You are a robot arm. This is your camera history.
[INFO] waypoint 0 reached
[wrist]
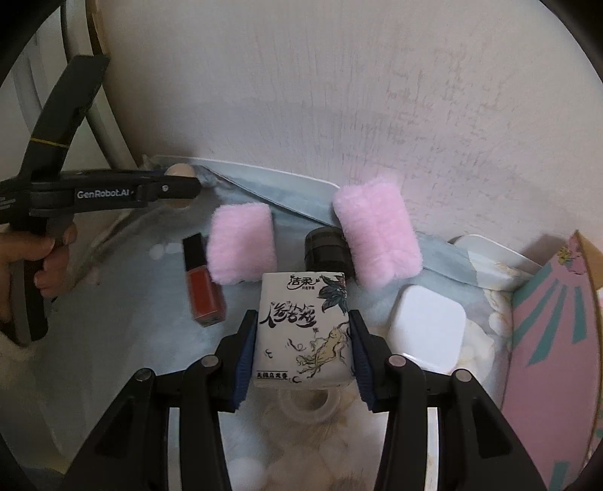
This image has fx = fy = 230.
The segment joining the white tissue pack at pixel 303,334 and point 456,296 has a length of 5.5 inches.
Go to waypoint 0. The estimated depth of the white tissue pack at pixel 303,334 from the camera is 4.0 inches.
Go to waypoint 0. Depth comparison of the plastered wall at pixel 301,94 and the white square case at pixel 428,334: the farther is the plastered wall.
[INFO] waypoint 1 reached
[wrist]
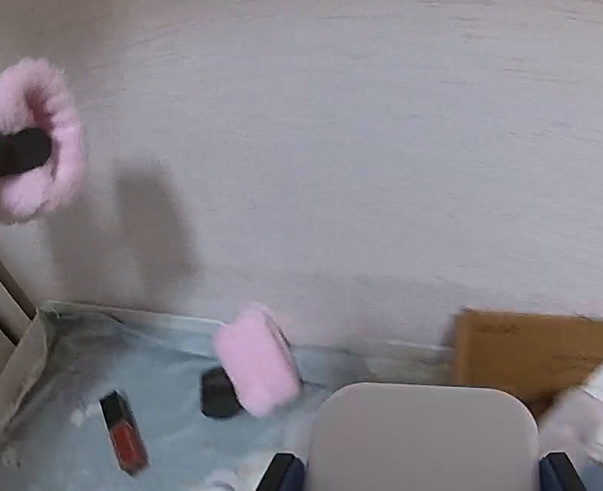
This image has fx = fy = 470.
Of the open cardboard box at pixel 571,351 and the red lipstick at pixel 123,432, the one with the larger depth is the red lipstick.
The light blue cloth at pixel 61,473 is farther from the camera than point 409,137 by 4.4 inches.
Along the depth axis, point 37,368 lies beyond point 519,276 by 6.7 inches.
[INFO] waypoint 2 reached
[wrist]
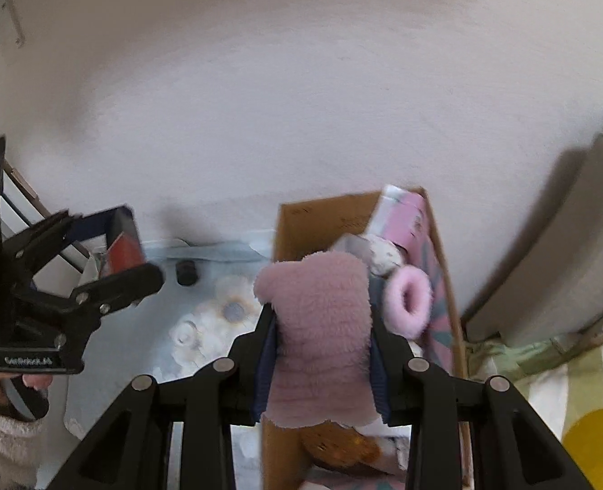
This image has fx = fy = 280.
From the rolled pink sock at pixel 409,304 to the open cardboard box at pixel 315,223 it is 6.5 inches.
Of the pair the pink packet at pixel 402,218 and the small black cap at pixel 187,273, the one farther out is the small black cap.
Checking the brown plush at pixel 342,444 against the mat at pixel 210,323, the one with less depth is the brown plush.
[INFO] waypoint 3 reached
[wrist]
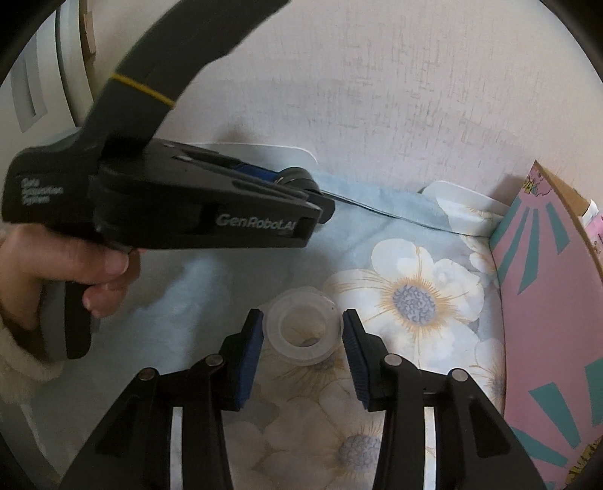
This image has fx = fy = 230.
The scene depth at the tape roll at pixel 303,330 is 5.7 inches.
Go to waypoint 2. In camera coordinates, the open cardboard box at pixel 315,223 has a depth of 14.5 inches.
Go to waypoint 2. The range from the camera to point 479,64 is 7.8 inches.
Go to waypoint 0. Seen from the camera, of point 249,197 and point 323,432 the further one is point 249,197.
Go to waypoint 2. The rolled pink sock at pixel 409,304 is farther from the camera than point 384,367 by 7.2 inches.
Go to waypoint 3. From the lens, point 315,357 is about 4.9 inches away.
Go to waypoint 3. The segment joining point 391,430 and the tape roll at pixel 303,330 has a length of 3.9 inches.
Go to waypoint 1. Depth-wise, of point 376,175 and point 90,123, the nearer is point 376,175.
